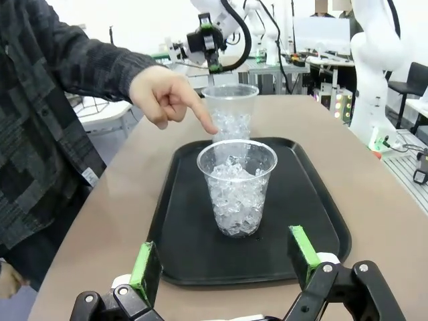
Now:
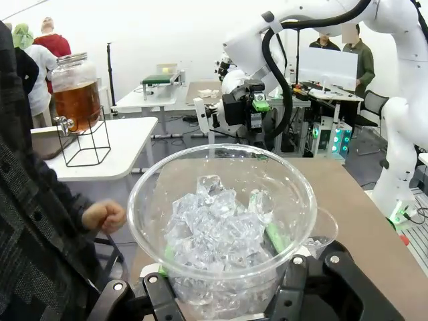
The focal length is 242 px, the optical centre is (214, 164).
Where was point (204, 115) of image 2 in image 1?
[172, 47]
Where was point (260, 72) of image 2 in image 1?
[221, 16]
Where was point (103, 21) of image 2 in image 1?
[105, 9]
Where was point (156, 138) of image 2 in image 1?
hidden
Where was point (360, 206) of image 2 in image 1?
[326, 123]
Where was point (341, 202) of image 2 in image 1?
[306, 120]
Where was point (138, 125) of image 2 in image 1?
hidden
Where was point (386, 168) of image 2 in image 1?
[357, 96]
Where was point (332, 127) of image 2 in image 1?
[332, 92]
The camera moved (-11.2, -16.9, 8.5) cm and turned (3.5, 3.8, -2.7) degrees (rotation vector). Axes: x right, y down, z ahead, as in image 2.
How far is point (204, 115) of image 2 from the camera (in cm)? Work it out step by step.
Match in image 1: (172, 47)
Lens distortion: too large to triangulate
Depth ≈ 49.9 cm
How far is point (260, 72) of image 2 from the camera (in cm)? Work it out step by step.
Match in image 1: (221, 16)
Lens distortion: too large to triangulate
Depth ≈ 54.6 cm
